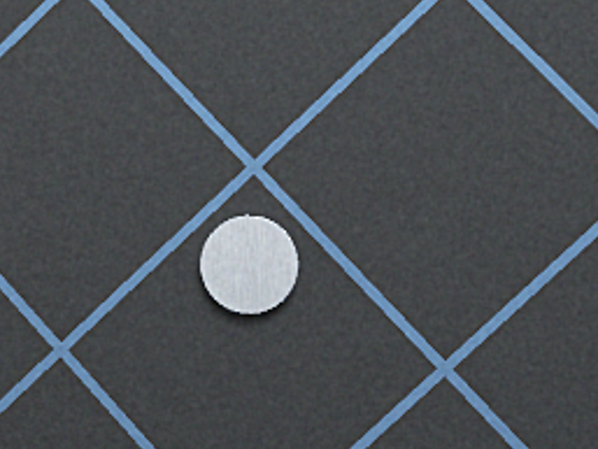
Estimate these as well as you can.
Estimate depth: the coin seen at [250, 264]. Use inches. Estimated at 8.1 inches.
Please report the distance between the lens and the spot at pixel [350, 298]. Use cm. Somewhere near 20.7 centimetres.
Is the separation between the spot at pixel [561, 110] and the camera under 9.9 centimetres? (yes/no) No
